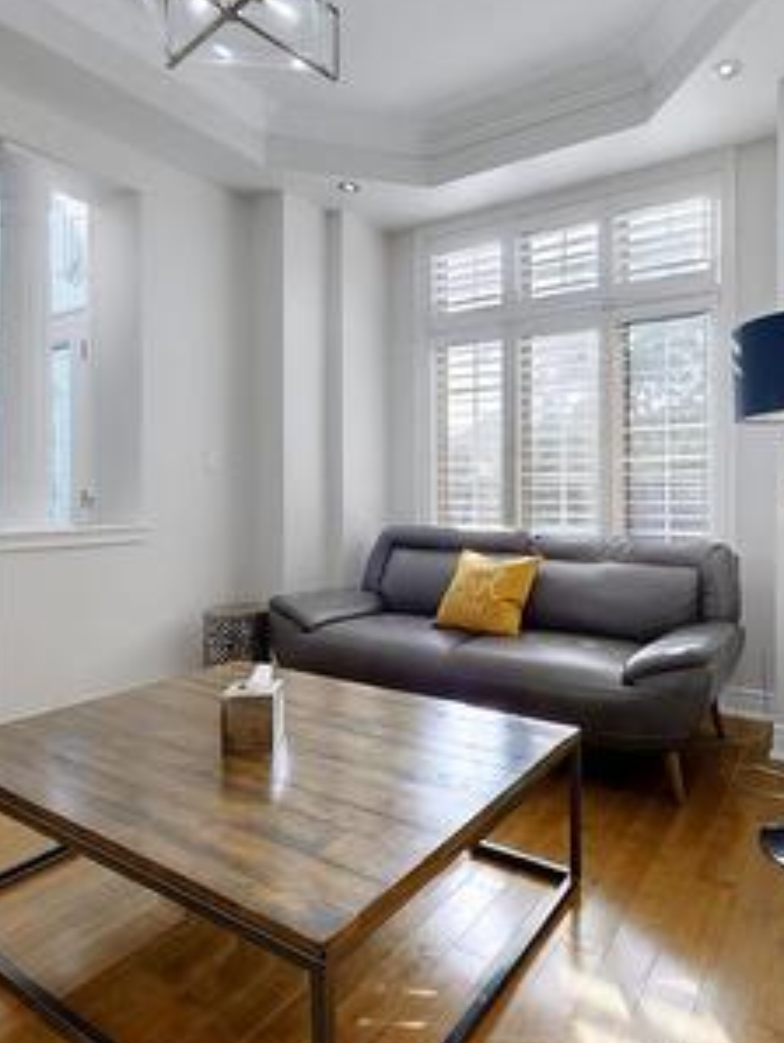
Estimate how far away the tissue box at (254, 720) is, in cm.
172.9
